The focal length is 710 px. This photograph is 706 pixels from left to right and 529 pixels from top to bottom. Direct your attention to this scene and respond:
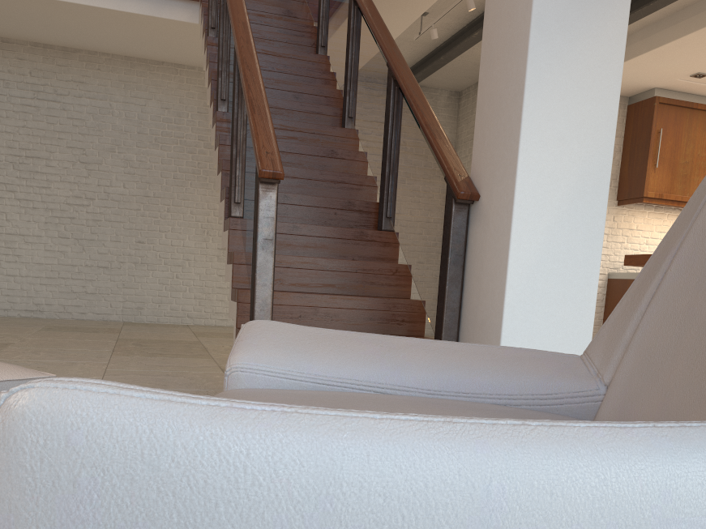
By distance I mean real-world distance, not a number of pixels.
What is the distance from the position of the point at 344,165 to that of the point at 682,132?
15.2 ft

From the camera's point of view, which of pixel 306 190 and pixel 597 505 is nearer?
pixel 597 505

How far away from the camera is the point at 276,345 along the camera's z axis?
1262 mm

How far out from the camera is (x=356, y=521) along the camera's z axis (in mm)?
410

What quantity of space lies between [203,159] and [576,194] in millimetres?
6010

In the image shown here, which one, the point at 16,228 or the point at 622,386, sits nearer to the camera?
the point at 622,386

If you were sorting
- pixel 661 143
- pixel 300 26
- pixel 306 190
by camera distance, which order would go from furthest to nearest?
pixel 661 143 > pixel 300 26 > pixel 306 190

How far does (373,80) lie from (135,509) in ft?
15.1

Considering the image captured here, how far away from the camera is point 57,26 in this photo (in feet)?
24.2

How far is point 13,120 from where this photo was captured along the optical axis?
25.8ft

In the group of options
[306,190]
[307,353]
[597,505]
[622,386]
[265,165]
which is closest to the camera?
[597,505]

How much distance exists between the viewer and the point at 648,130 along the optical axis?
7.75 meters

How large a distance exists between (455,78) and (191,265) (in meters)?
3.77

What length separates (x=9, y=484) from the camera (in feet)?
1.36

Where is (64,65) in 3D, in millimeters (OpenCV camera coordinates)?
(-3041, -2055, 8011)

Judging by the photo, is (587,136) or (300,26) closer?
(587,136)

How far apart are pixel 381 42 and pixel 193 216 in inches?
172

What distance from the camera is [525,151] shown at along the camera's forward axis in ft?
9.83

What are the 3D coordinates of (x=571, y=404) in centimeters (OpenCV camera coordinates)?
(36, 23, 113)

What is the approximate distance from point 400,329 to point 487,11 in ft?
5.01

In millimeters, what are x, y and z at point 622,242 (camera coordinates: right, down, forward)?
(3051, -238, 8147)

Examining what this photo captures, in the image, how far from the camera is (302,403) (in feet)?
3.25

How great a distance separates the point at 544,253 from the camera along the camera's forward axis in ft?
9.92
